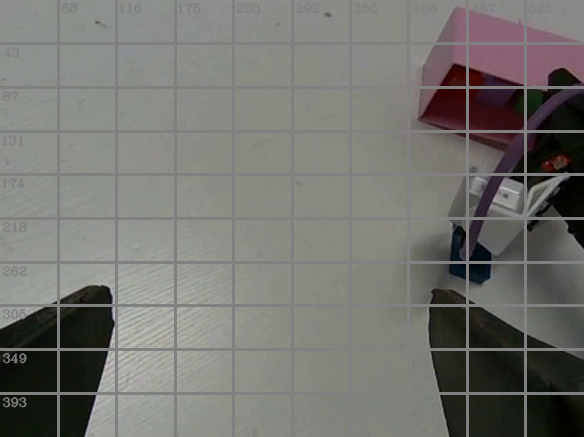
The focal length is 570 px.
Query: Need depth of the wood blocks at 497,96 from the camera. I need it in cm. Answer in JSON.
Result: {"answer_cm": 47.7}
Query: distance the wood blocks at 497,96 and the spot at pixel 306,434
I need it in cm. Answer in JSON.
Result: {"answer_cm": 31.3}
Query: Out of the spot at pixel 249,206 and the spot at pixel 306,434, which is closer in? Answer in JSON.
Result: {"answer": "spot at pixel 306,434"}
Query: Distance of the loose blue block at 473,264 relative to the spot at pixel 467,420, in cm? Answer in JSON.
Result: {"answer_cm": 34.7}
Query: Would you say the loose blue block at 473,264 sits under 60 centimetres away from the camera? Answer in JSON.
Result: {"answer": true}
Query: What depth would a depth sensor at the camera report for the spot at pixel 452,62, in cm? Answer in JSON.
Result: {"answer_cm": 45.3}
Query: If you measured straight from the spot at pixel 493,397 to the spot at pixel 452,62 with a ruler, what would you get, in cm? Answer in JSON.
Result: {"answer_cm": 39.5}
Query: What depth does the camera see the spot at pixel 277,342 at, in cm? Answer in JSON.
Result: {"answer_cm": 38.1}
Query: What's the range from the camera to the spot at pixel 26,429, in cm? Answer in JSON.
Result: {"answer_cm": 10.2}
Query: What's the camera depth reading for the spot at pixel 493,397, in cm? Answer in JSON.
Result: {"answer_cm": 10.1}
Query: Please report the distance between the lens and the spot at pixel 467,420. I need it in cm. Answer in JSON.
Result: {"answer_cm": 11.6}
